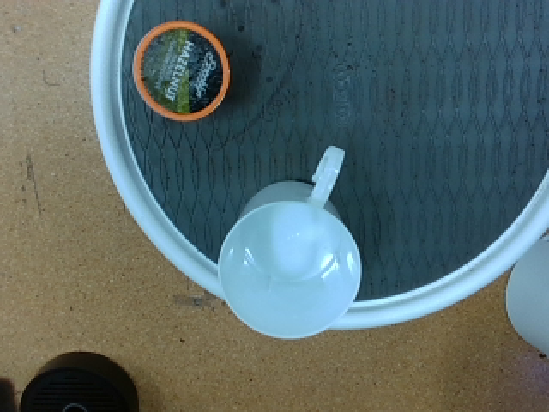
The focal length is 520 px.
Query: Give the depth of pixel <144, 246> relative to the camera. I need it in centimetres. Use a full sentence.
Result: The distance from the camera to pixel <144, 246> is 53.6 cm.
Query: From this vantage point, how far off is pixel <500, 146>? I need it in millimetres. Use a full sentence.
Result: From where the picture was taken, pixel <500, 146> is about 327 mm away.
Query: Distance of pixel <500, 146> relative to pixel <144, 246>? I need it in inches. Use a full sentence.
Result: As the crow flies, pixel <144, 246> to pixel <500, 146> is 13.9 in.
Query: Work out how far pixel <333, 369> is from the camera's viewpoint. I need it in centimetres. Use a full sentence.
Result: The estimated depth of pixel <333, 369> from the camera is 56.9 cm.
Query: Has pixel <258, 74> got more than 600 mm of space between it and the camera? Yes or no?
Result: no
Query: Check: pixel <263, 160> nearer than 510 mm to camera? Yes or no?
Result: yes
